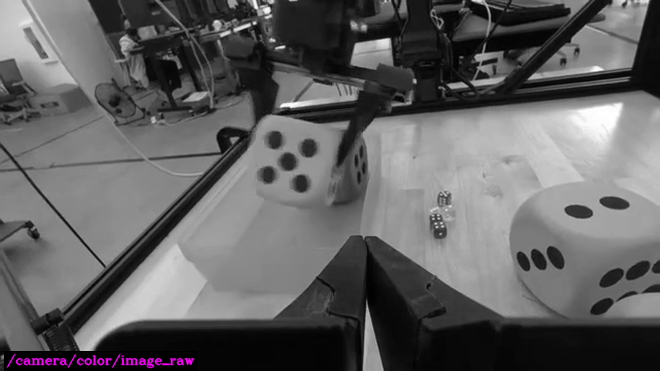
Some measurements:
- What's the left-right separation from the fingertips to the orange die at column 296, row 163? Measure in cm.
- 4.6 cm left
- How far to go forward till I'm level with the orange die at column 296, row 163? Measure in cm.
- 21.4 cm
